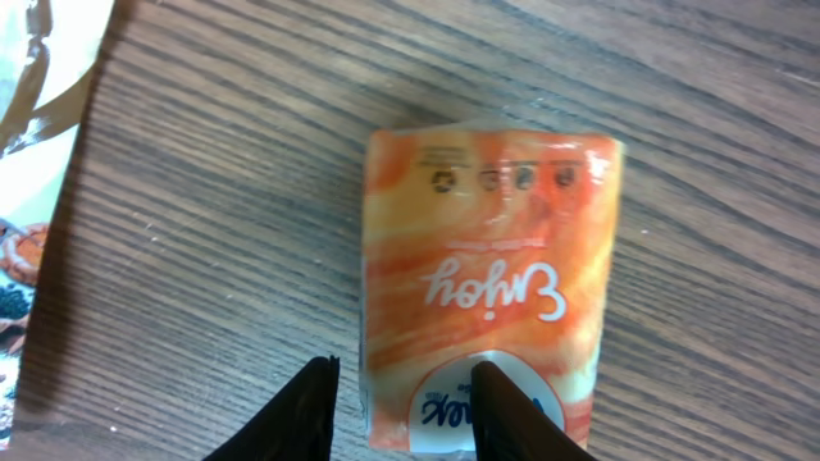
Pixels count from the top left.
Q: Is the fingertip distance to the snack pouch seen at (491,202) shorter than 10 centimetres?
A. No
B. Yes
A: B
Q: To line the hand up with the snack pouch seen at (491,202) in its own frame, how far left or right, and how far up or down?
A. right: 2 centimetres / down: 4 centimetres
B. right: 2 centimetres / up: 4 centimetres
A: B
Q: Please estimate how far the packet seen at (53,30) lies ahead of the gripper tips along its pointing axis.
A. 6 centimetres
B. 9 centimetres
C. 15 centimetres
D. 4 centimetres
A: D
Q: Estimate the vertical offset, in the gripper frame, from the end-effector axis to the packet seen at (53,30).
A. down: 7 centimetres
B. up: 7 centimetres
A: B
